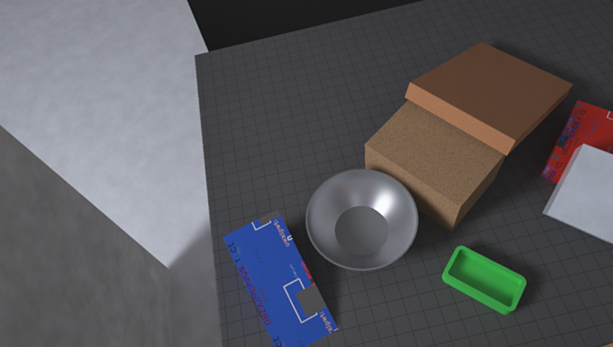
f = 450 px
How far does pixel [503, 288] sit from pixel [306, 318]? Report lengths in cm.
19.6 centimeters.
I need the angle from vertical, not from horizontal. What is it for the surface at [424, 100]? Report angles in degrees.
22 deg.
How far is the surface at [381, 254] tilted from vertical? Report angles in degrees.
46 deg.
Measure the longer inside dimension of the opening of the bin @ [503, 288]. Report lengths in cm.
6.3 centimeters.
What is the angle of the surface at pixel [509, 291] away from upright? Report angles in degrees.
90 deg.
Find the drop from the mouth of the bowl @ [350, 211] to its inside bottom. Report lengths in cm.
3.3 centimeters.
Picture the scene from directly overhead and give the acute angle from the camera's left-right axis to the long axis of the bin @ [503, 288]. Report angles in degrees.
34 deg.
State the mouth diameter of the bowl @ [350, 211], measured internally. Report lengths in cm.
11.0 centimeters.
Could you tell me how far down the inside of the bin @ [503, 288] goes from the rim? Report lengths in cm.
1.1 centimeters.
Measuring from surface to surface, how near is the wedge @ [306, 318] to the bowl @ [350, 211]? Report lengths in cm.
1.7 centimeters.
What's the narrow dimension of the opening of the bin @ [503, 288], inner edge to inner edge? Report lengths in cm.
3.1 centimeters.
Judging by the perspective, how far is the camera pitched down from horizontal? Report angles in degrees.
58 deg.
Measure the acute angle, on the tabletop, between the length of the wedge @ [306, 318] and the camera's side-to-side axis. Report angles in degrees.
63 deg.
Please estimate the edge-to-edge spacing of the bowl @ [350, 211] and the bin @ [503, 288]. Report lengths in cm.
4.4 centimeters.
